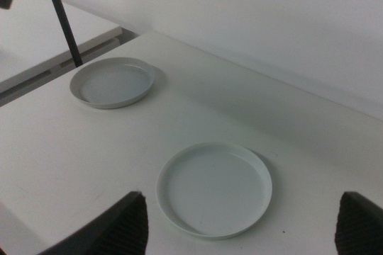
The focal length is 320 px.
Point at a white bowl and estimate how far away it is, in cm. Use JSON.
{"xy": [215, 187], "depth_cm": 52.6}
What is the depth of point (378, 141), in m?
0.617
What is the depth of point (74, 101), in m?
0.698
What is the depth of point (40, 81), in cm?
83.8
